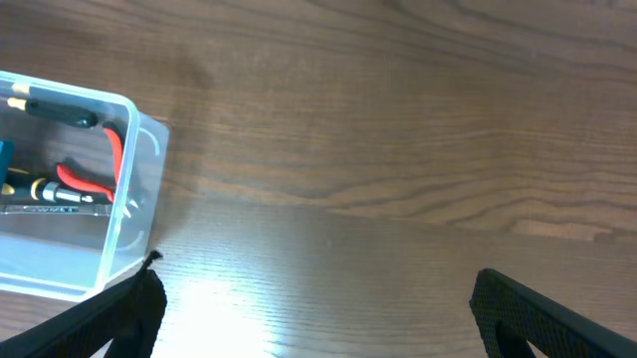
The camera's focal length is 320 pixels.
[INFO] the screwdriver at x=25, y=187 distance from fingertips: 40.5 cm
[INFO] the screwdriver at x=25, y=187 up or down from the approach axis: down
